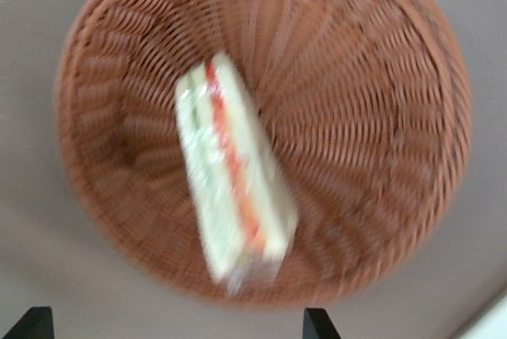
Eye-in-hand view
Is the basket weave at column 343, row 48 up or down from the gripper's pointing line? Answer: up
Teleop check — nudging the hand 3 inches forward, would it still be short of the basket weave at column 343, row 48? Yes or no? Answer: yes
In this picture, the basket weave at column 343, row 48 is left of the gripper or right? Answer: right
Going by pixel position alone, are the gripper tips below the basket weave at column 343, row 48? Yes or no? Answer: yes
